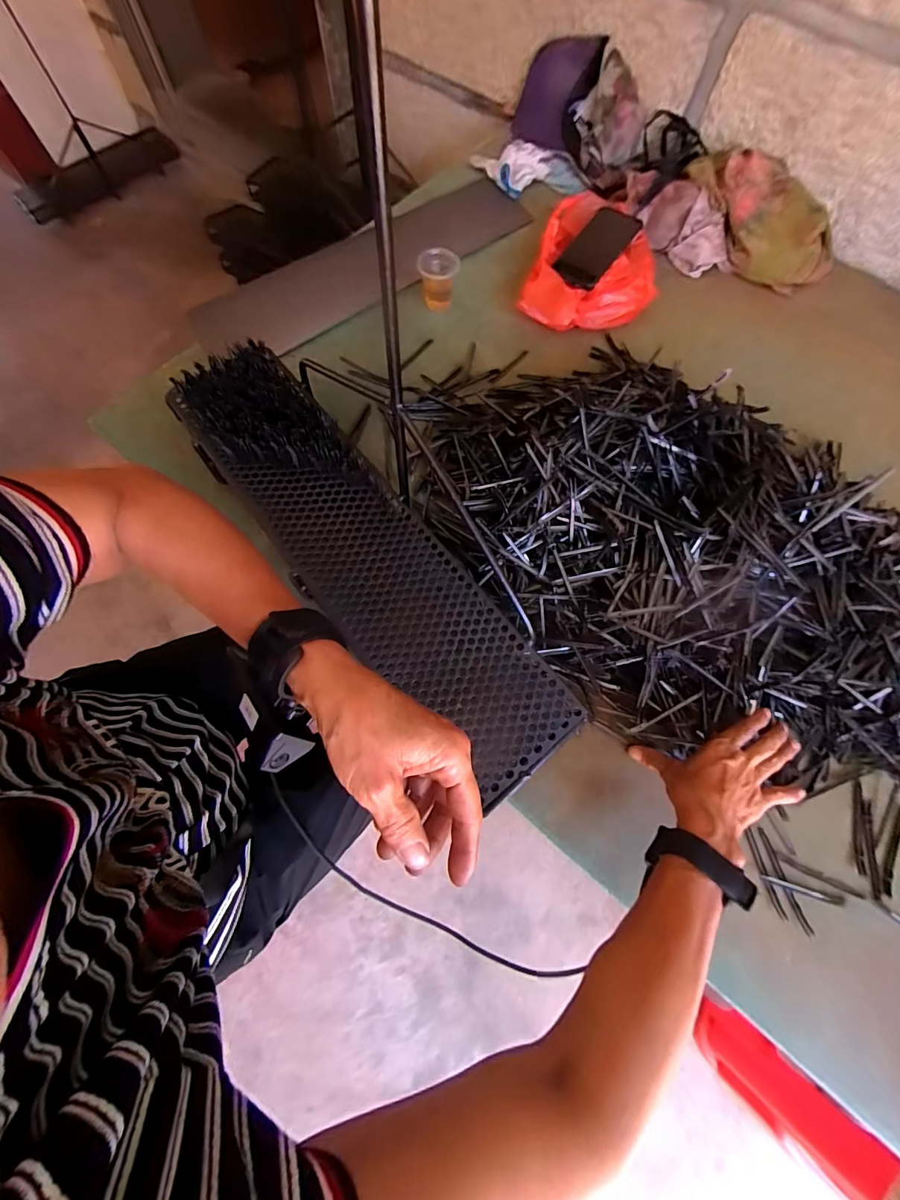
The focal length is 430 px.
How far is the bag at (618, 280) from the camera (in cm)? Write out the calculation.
Opposite edges: (587, 191), (587, 331)
Actual span ≈ 22.9 cm
Apparent span = 331 − 191 = 140 px
Distance from the camera = focal length × actual span / apparent span = 430 × 22.9 / 140 = 70.3 cm
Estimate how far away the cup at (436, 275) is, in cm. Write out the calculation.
Opposite edges: (438, 247), (438, 311)
Actual span ≈ 10.4 cm
Apparent span = 311 − 247 = 64 px
Distance from the camera = focal length × actual span / apparent span = 430 × 10.4 / 64 = 69.9 cm
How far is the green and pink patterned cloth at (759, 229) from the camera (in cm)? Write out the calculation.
Opposite edges: (723, 148), (790, 292)
Actual span ≈ 26.5 cm
Apparent span = √((790 − 723)² + (292 − 148)²) = 159 px
Distance from the camera = focal length × actual span / apparent span = 430 × 26.5 / 159 = 71.7 cm
